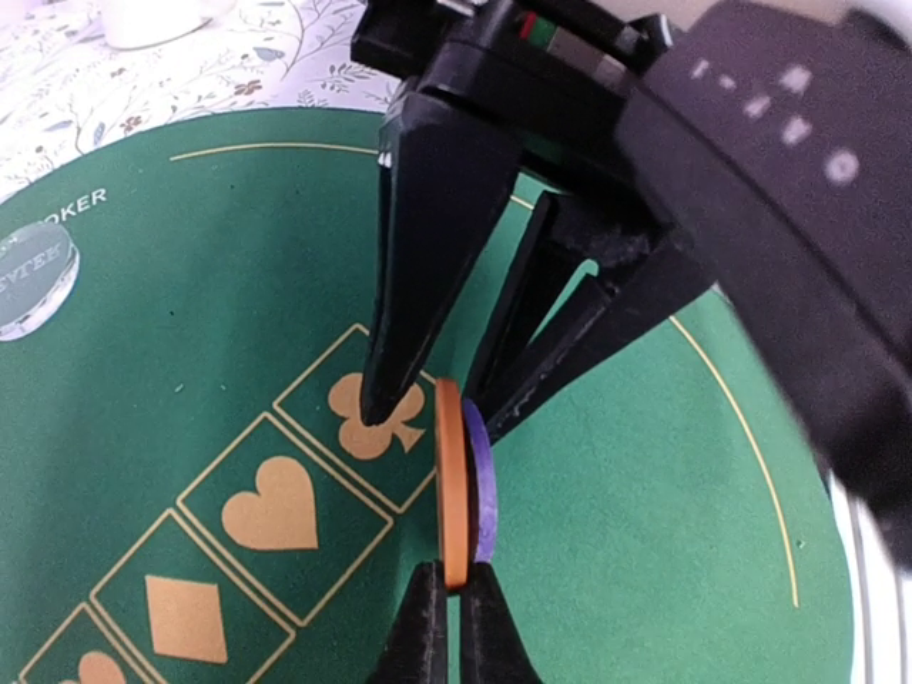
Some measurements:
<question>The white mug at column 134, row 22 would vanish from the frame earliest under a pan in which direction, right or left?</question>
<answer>Right</answer>
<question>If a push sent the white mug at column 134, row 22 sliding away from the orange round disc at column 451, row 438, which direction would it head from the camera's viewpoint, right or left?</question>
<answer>Left</answer>
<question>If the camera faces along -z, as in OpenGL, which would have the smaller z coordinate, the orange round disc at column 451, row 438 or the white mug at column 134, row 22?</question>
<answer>The white mug</answer>
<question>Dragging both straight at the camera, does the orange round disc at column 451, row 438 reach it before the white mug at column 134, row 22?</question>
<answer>Yes</answer>
